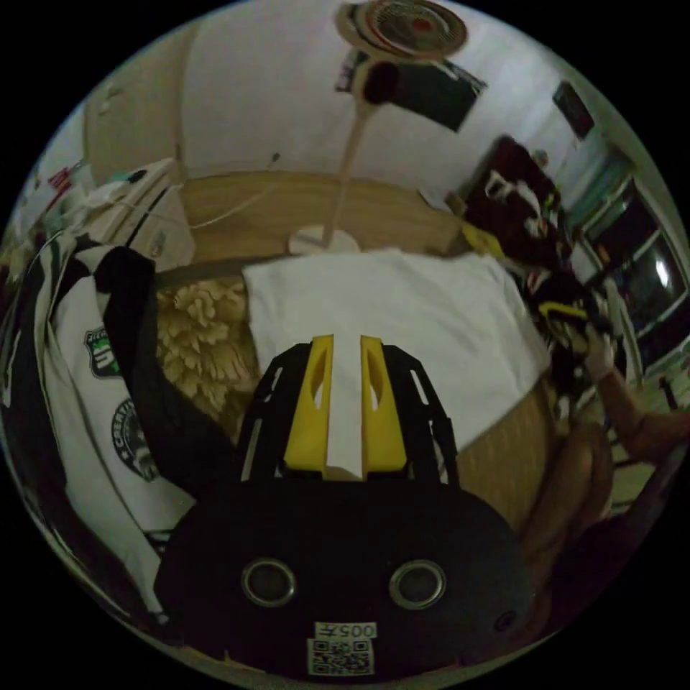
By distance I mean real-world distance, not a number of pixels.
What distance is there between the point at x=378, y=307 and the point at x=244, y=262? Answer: That's roughly 0.249 m.
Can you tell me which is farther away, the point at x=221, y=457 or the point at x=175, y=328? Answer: The point at x=175, y=328.
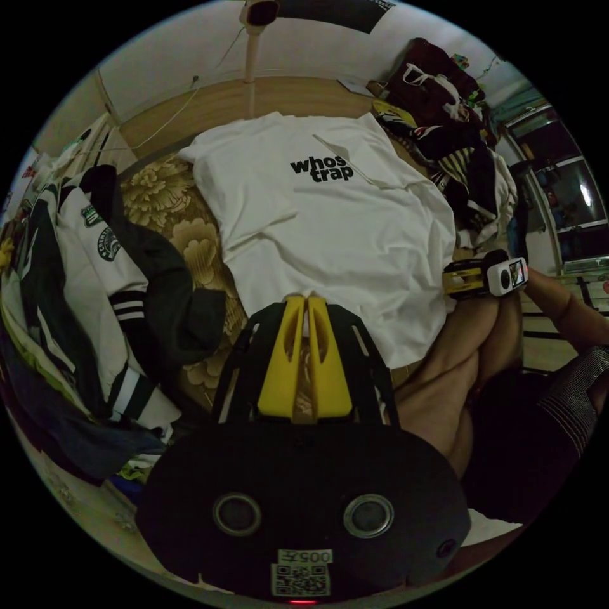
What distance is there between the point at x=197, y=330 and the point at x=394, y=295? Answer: That's roughly 0.397 m.
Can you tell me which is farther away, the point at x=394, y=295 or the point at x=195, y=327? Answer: The point at x=394, y=295.
